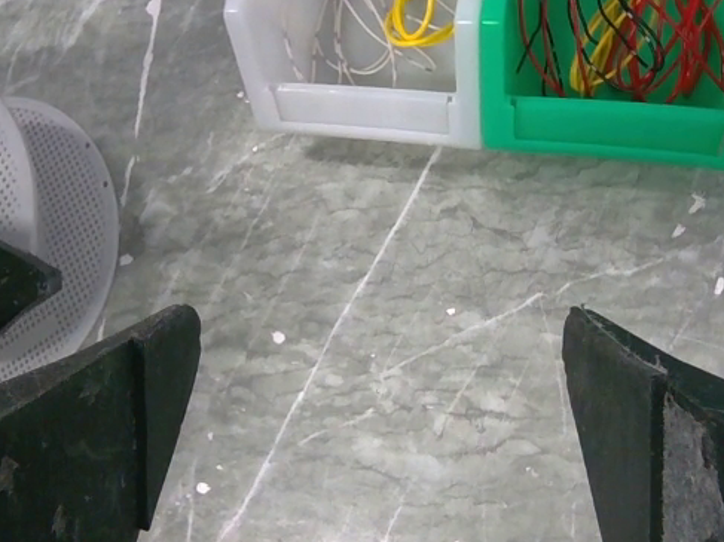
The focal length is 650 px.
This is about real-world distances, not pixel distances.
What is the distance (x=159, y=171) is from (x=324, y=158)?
0.353 ft

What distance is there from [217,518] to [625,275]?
0.255 meters

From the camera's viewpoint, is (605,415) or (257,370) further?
(257,370)

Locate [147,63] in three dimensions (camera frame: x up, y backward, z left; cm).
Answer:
(13.1, -40.9, 13.4)

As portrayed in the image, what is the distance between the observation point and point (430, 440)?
332mm

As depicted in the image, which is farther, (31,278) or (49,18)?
(49,18)

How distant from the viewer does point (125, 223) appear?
40.4 cm

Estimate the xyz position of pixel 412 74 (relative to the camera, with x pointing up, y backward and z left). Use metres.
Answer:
(0.105, -0.341, -0.027)

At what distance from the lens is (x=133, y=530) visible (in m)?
0.117

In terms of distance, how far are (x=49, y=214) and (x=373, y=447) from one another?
0.256 metres

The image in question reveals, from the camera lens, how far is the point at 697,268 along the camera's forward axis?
297mm

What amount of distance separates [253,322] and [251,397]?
4.1cm

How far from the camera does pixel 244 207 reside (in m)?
0.378

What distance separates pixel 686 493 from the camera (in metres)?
0.083

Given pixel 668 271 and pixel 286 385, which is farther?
pixel 286 385

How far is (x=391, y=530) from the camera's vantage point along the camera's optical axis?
335mm

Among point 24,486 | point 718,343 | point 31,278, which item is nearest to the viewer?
point 24,486

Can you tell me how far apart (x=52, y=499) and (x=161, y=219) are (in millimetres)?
320

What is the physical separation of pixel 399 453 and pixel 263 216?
0.496ft

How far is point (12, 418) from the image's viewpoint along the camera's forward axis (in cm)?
8.5

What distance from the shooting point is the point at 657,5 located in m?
0.281

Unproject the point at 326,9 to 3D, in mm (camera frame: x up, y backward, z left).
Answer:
(146, -354, 20)

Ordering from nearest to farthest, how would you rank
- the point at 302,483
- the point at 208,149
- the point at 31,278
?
1. the point at 31,278
2. the point at 302,483
3. the point at 208,149
